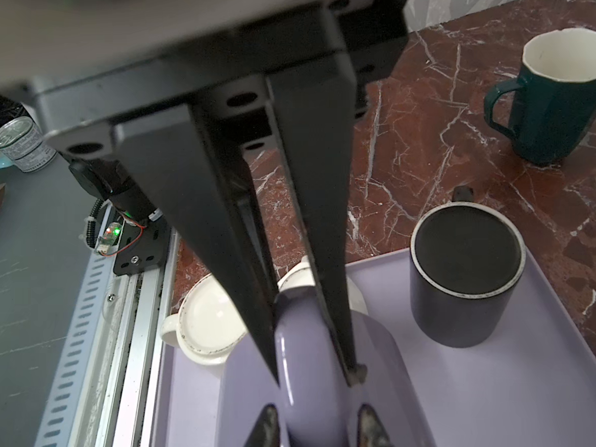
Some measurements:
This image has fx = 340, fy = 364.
fingertips → the dark green mug seen at (566, 103) = 37.0 cm
claw tip to the black mug seen at (466, 273) distance = 18.8 cm
